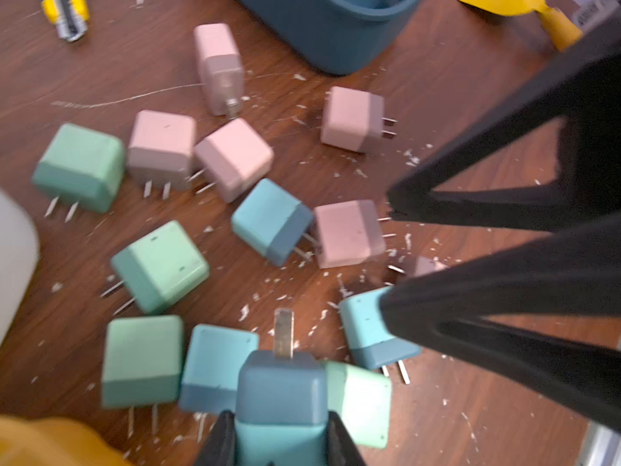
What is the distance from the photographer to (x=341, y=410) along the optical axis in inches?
6.67

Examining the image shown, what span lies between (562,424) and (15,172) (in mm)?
445

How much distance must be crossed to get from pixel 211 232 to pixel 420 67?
0.275 metres

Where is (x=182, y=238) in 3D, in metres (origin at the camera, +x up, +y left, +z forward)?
(-0.004, 0.083, 0.178)

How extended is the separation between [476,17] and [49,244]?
0.488 m

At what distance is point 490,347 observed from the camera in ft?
0.273

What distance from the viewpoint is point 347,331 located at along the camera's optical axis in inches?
8.04

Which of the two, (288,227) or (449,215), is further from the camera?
(288,227)

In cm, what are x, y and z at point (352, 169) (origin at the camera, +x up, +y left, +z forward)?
(5.0, -3.4, 26.4)

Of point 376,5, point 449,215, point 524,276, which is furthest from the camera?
point 376,5

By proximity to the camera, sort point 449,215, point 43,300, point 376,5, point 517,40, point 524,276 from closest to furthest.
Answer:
point 524,276 → point 449,215 → point 43,300 → point 376,5 → point 517,40

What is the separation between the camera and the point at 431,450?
20.5 cm

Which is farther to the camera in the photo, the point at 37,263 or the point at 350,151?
the point at 350,151

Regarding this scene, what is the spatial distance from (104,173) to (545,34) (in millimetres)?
516

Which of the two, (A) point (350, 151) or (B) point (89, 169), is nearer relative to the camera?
(B) point (89, 169)

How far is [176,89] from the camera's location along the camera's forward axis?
0.795ft

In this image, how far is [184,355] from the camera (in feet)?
0.574

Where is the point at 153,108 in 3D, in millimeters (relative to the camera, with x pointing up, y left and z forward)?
(95, 130, 230)

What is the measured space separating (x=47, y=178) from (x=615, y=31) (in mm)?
262

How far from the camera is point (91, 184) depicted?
0.173 m

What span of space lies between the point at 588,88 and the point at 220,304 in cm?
19.3

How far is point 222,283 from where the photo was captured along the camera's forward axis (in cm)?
20.0

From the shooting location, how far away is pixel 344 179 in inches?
10.18
